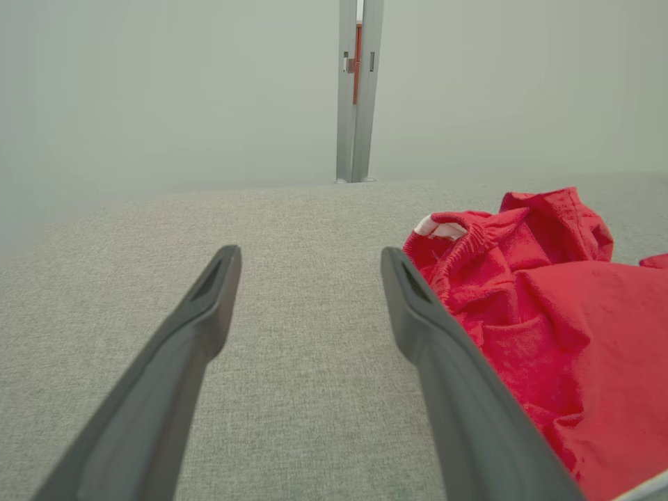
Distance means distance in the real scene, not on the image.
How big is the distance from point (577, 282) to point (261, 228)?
26.0 cm

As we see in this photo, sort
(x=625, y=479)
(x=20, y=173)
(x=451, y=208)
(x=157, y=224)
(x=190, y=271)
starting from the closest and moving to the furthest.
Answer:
(x=625, y=479) → (x=190, y=271) → (x=157, y=224) → (x=451, y=208) → (x=20, y=173)

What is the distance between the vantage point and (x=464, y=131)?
0.774 metres

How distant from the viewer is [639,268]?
228 mm

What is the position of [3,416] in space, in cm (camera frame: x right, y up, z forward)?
(-20.0, -10.2, 18.3)

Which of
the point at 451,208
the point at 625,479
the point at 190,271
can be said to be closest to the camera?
the point at 625,479

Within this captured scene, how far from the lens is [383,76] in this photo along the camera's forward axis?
2.227 ft

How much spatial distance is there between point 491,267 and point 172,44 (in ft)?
2.136

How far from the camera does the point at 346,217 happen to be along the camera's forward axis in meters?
0.371

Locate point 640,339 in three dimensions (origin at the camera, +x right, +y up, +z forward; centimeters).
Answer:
(17.6, -5.1, 20.7)

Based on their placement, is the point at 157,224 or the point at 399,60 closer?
the point at 157,224

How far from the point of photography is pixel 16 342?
0.225 m

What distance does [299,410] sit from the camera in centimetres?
19.5

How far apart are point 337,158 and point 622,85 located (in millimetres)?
653

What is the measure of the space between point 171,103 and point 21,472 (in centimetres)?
63.8

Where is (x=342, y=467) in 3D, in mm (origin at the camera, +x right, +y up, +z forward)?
(4, -110, 175)

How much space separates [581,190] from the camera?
452 mm

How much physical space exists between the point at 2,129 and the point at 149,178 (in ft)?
0.948

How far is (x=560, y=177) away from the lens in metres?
0.503

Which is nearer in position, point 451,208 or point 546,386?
point 546,386

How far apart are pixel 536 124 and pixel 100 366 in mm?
920

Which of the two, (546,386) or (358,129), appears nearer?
(546,386)

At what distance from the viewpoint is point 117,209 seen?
0.397m
